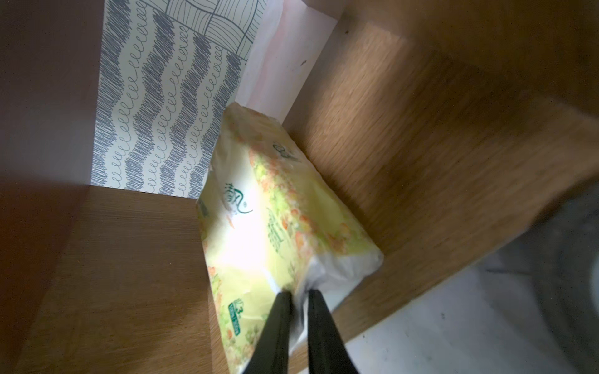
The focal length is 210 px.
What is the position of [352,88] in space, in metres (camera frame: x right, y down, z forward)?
(0.033, -0.053, 0.124)

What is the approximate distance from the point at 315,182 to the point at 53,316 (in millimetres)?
252

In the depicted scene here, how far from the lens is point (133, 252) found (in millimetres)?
245

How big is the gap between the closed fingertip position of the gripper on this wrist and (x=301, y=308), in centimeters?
1.2

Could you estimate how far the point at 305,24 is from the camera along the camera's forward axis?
8.80 inches

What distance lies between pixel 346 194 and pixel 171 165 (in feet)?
1.405

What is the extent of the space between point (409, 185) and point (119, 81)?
0.439 m

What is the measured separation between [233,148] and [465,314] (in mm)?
137

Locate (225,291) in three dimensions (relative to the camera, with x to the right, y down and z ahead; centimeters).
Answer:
(-4.1, 5.9, 12.1)

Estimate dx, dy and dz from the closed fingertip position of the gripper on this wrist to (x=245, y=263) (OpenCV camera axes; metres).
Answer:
(-0.028, -0.010, 0.019)

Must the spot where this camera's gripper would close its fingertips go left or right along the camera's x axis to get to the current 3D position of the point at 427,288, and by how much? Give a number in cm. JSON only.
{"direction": "right", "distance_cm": 4.9}

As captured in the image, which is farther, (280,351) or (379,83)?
(379,83)

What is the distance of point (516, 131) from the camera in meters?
0.066

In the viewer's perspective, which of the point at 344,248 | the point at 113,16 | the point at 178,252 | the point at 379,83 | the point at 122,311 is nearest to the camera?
the point at 344,248

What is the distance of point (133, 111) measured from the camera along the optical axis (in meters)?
0.361

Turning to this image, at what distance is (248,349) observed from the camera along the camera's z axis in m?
0.100

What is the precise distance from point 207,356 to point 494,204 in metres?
0.269

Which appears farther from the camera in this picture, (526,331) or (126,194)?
(126,194)

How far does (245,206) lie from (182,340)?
19.0 cm

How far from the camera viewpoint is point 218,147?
0.487ft

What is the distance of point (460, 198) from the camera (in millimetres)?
75

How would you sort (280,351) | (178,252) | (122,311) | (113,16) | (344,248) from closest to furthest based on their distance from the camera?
(280,351)
(344,248)
(122,311)
(178,252)
(113,16)

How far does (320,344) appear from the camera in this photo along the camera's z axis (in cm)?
6.7

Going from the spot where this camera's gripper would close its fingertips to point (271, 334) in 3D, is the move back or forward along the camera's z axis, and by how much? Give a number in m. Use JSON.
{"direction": "back", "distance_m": 0.026}

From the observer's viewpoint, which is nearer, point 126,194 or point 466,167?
point 466,167

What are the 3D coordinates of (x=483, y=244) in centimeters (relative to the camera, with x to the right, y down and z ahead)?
(6.1, 1.9, 6.9)

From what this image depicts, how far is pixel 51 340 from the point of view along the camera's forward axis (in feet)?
0.560
